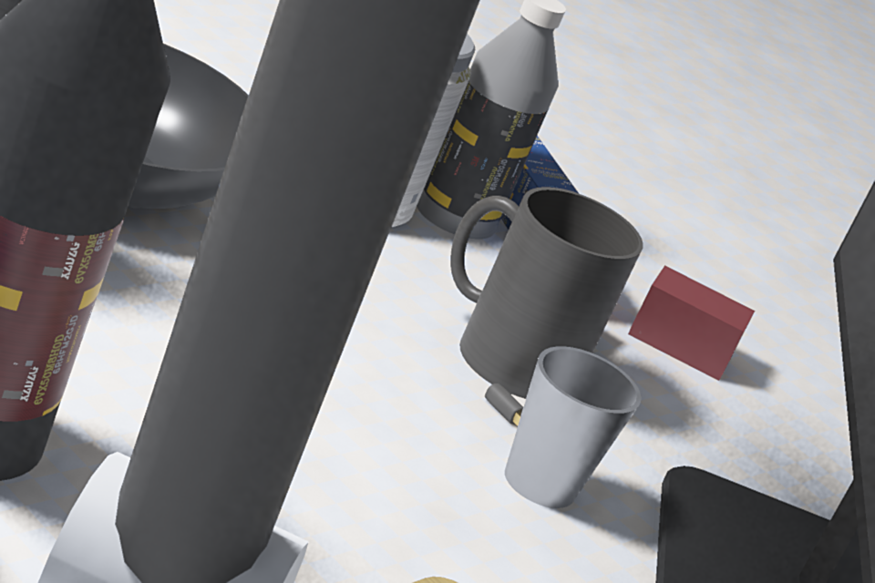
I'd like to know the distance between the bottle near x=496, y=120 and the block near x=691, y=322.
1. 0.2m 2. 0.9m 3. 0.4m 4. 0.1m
1
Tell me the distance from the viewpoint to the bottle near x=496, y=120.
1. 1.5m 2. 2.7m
1
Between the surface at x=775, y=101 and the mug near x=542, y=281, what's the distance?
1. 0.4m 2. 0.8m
2
